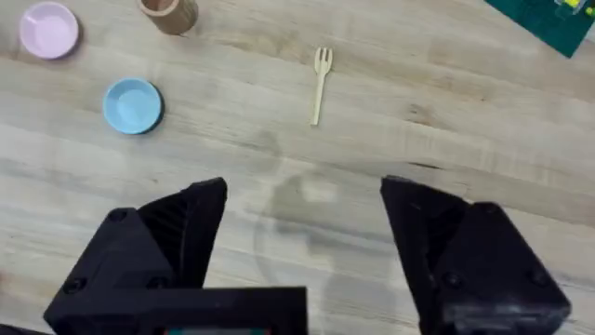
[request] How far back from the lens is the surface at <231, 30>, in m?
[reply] The depth is 0.491 m.
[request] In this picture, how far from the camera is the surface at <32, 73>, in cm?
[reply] The camera is 47.8 cm from the surface at <32, 73>.
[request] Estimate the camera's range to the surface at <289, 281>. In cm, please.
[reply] I'd say 48.5 cm.
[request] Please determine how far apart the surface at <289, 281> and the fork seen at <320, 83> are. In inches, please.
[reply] Just about 11.3 in.
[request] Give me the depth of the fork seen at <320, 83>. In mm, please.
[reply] It's about 488 mm away.
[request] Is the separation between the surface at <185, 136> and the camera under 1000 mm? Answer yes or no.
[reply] Yes
